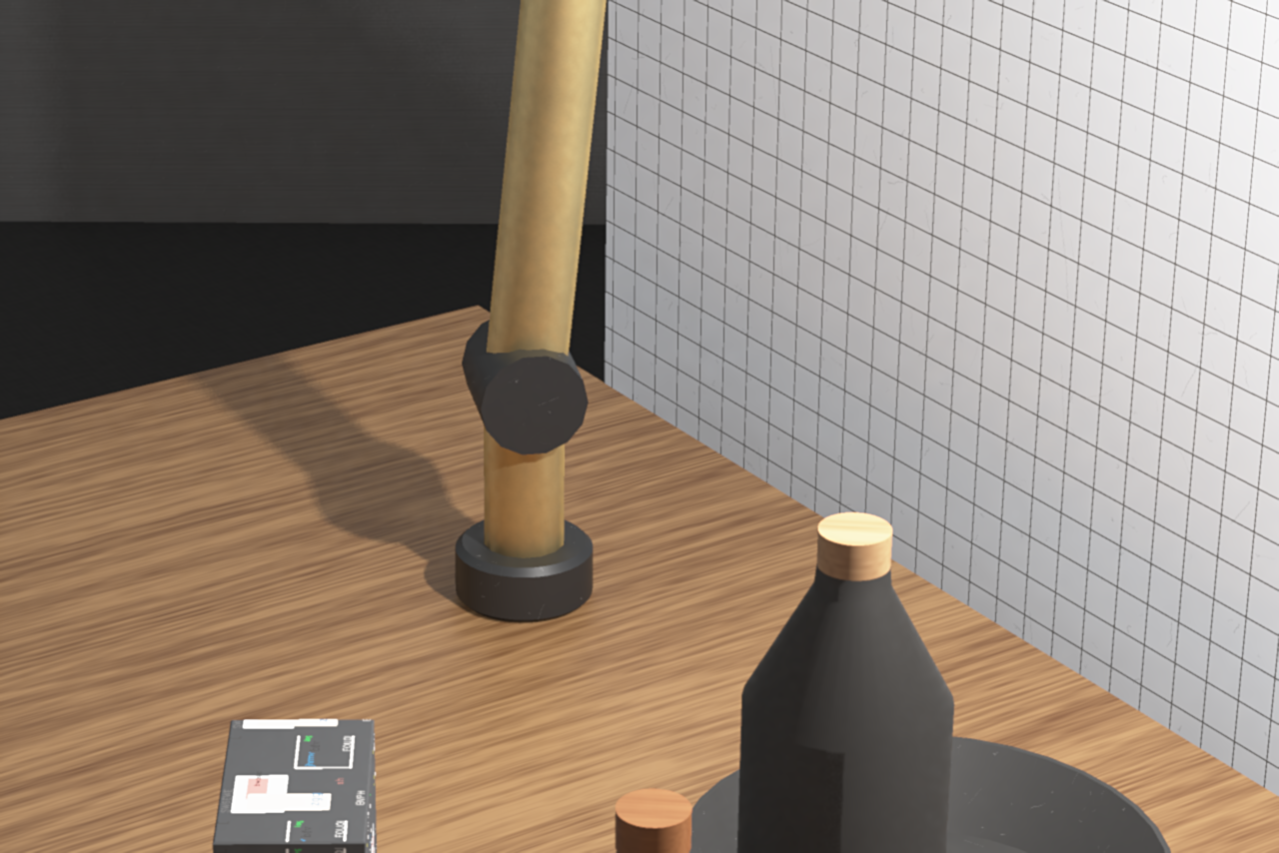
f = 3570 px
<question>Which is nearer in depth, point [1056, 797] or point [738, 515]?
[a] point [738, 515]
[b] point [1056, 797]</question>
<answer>[b]</answer>
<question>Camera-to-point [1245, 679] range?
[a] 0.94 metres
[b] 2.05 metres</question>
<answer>[b]</answer>
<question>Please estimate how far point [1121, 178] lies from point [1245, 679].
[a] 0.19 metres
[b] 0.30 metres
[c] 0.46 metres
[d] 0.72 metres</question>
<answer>[b]</answer>
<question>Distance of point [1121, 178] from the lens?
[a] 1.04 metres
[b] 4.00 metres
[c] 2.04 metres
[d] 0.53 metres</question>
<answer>[c]</answer>
